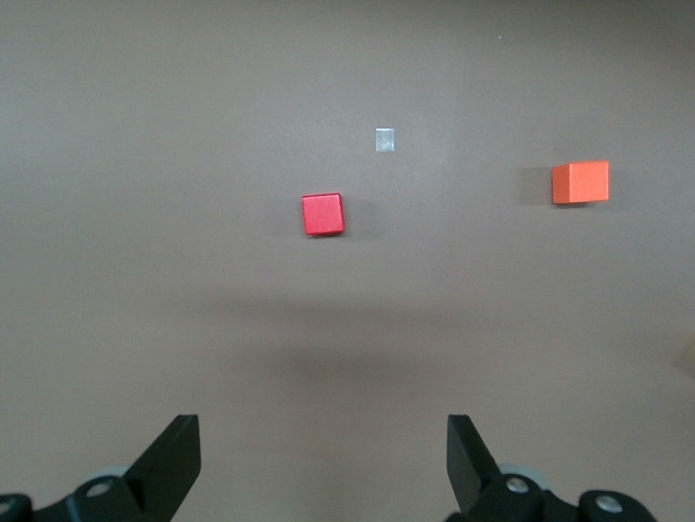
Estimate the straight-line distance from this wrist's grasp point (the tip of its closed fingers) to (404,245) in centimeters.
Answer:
43.0

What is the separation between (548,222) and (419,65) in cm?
27.1

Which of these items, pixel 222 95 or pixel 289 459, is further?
pixel 289 459

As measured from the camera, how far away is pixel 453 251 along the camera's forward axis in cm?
57.6

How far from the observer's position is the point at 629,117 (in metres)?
0.55

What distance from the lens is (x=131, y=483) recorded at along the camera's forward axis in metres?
0.11

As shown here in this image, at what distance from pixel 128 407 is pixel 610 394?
2.289 ft

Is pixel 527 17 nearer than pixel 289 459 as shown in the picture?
Yes

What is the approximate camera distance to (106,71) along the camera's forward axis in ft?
1.81

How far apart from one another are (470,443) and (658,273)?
0.60m

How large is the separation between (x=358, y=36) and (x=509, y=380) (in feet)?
1.68

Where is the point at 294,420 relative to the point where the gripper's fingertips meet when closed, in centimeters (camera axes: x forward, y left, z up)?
(44.4, 7.1, -16.2)

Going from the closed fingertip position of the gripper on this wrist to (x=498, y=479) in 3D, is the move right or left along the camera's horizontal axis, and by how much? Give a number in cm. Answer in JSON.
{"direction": "right", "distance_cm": 4.8}

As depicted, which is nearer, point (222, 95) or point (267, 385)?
point (222, 95)

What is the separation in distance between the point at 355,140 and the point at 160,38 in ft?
0.94

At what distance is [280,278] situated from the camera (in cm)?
58.4

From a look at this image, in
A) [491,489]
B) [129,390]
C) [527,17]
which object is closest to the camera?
[491,489]

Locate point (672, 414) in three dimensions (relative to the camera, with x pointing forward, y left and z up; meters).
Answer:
(0.601, -0.464, -0.215)

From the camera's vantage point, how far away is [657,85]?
54.5 centimetres

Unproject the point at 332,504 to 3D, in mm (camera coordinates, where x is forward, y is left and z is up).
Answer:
(624, 27, -355)

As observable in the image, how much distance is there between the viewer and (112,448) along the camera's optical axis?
61.7cm

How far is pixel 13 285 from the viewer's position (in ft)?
1.93

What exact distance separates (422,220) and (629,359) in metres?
0.36

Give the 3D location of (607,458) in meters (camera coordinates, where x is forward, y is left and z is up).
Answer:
(0.611, -0.376, -0.282)

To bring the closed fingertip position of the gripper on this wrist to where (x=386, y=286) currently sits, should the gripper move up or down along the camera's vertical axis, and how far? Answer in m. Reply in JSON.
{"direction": "up", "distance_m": 0.033}

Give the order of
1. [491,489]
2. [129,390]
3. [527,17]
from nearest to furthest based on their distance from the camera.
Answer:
1. [491,489]
2. [527,17]
3. [129,390]

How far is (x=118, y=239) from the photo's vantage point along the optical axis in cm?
57.9
